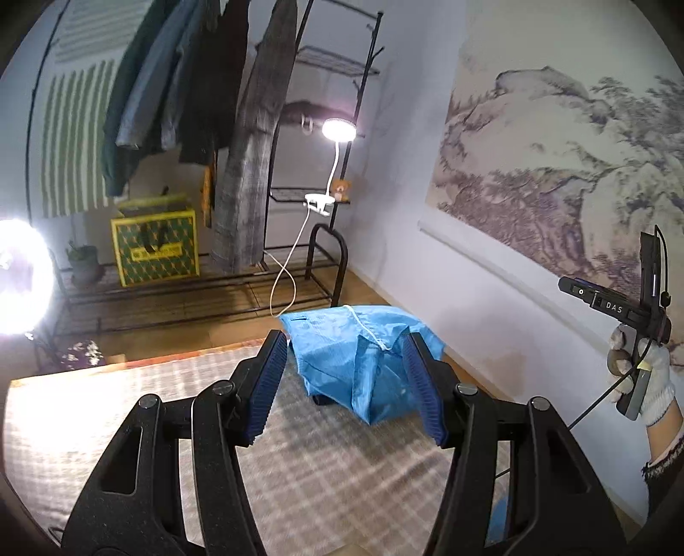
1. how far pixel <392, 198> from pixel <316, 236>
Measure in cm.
49.9
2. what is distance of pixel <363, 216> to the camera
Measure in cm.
172.3
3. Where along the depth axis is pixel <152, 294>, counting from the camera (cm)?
106.3
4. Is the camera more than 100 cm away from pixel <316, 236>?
Yes
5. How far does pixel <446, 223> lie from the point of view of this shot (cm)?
116.0
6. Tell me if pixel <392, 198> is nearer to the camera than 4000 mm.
Yes
